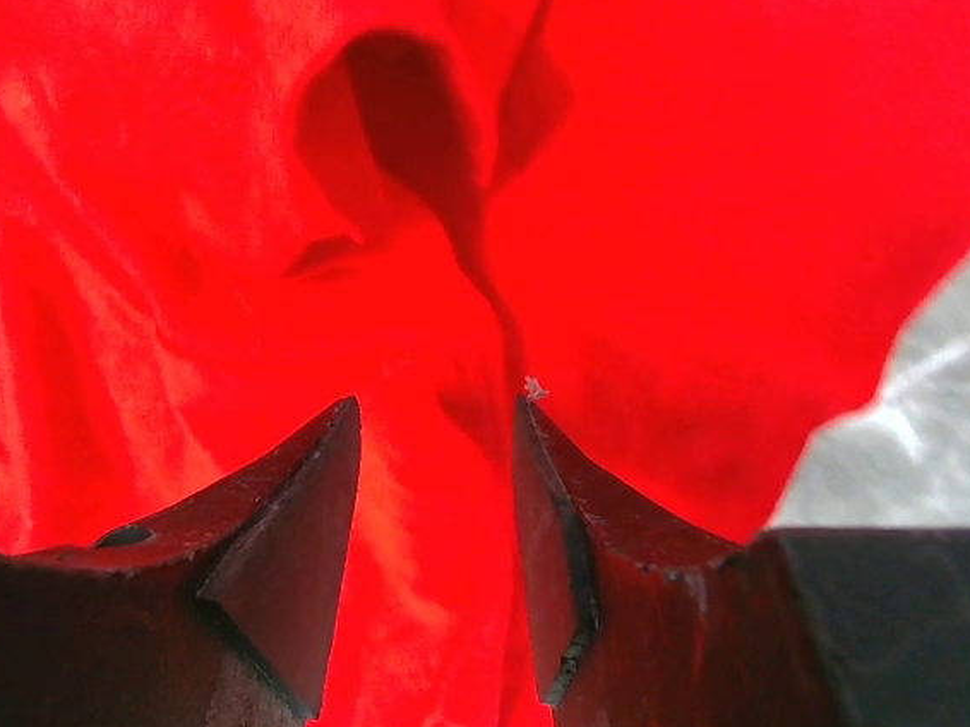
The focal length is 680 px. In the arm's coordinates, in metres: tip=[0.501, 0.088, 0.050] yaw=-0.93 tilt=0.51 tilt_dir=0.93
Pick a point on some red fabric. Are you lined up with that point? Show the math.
Red fabric: at (240, 175)
Going straight down, the gripper lands at: (451, 371)
Error right in the picture: about -0.046 m
Error up in the picture: about 0.049 m
Picture right, in the arm's axes = (cos(yaw), sin(yaw)) = (cos(-0.93), sin(-0.93)) = (0.598, -0.802)
Picture up, in the arm's axes = (-sin(yaw), cos(yaw)) = (0.802, 0.598)
Move = error right * picture right + error up * picture up = -0.046 * (0.598, -0.802) + 0.049 * (0.802, 0.598) = (0.012, 0.066) m
New position = tip + move = (0.501, 0.088) + (0.012, 0.066) = (0.513, 0.154) m
Length of the move = sqrt(0.012^2 + 0.066^2) = 0.067 m
Lined up (within 0.02 m)? 0.067 >= 0.02, so no
